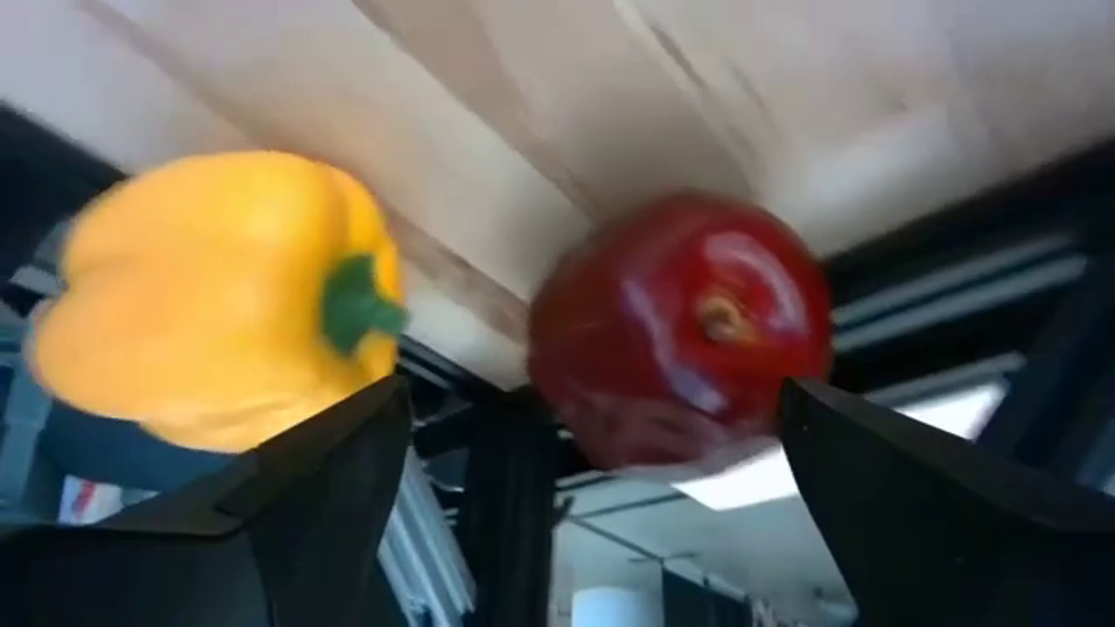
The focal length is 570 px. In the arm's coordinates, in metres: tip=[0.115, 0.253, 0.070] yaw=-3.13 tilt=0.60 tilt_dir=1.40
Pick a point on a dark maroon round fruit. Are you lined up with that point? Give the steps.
Dark maroon round fruit: at (682, 331)
Going straight down, the gripper lands at: (622, 249)
Error right in the picture ≈ 0.016 m
Error up in the picture ≈ -0.010 m
Picture right, in the arm's axes = (cos(yaw), sin(yaw)) = (cos(-3.13), sin(-3.13)) = (-1.000, -0.012)
Picture up, in the arm's axes = (-sin(yaw), cos(yaw)) = (0.012, -1.000)
Move = error right × picture right + error up × picture up = 0.016 × (-1.000, -0.012) + (-0.010) × (0.012, -1.000) = (-0.016, 0.010) m
Goal = tip + move = (0.115, 0.253) + (-0.016, 0.010) = (0.099, 0.263) m
Distance to move = √((-0.016)² + 0.010²) = 0.019 m
Lined up (within 0.02 m)? 0.019 < 0.02, so yes
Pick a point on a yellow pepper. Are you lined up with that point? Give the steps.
Yellow pepper: at (211, 298)
Going straight down, the gripper lands at: (622, 249)
Error right in the picture ≈ -0.090 m
Error up in the picture ≈ -0.002 m
Picture right, in the arm's axes = (cos(yaw), sin(yaw)) = (cos(-3.13), sin(-3.13)) = (-1.000, -0.012)
Picture up, in the arm's axes = (-sin(yaw), cos(yaw)) = (0.012, -1.000)
Move = error right × picture right + error up × picture up = -0.090 × (-1.000, -0.012) + (-0.002) × (0.012, -1.000) = (0.090, 0.003) m
Goal = tip + move = (0.115, 0.253) + (0.090, 0.003) = (0.205, 0.256) m
Distance to move = √(0.090² + 0.003²) = 0.090 m
Lined up (within 0.02 m)? 0.090 ≥ 0.02, so no
